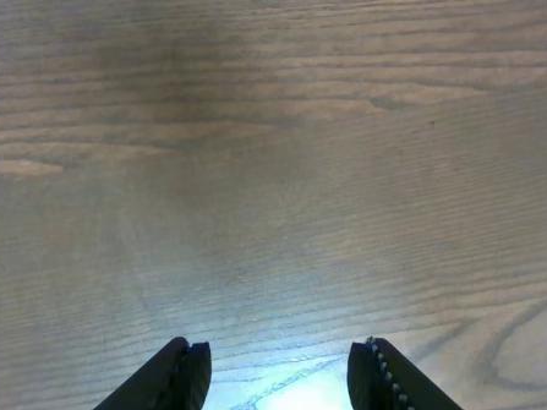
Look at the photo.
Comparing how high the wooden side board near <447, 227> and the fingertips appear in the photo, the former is higher.
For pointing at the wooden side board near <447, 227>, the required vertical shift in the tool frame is down.
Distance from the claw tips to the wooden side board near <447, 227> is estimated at 27 cm.
